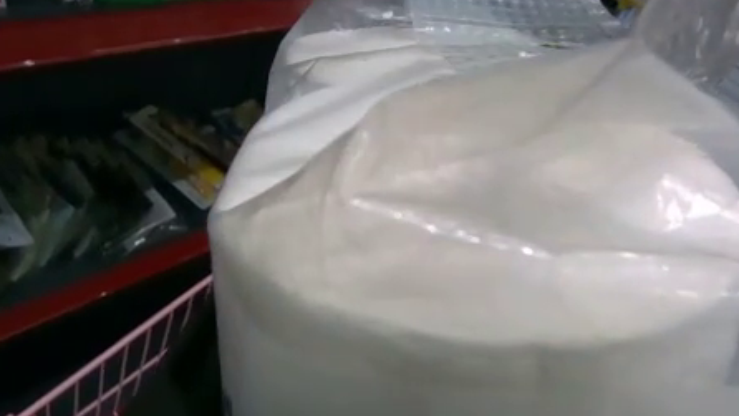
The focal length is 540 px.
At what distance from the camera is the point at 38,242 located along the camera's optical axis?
792 millimetres

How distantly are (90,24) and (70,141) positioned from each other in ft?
1.411

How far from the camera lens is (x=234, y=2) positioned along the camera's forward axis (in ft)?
2.218

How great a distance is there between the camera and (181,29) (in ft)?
2.098

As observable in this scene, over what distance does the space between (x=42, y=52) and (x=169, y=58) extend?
482 millimetres

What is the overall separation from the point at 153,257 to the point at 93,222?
0.102 meters

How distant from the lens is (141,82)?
39.82 inches

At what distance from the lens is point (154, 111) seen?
3.403 ft

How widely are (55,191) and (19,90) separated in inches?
6.79

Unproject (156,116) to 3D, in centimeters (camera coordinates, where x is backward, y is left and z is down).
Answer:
(-103.2, 38.9, -16.5)

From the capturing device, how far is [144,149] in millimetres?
986

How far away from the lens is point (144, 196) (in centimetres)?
90.9

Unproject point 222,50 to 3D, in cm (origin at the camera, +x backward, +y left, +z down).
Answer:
(-108.2, 28.0, -30.0)

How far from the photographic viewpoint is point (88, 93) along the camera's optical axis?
0.957 metres

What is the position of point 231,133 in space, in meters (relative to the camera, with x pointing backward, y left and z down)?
(-1.087, 0.268, -0.142)

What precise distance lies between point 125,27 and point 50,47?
0.249ft

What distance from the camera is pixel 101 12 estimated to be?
576 millimetres

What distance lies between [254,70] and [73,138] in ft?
1.242
